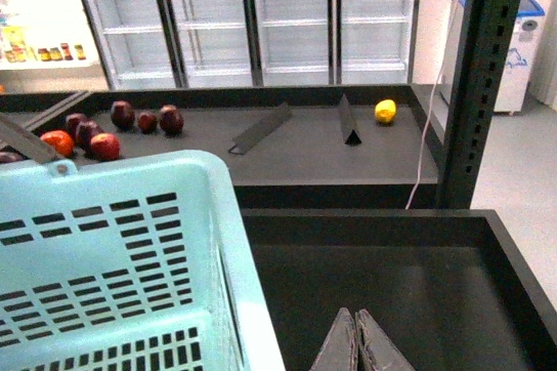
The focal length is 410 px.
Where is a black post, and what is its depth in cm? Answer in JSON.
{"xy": [494, 2], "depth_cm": 59.2}
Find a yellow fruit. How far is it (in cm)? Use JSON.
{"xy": [386, 109], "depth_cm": 128.8}
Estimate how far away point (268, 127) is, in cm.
129.2
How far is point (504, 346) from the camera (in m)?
0.60
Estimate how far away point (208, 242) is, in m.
0.40
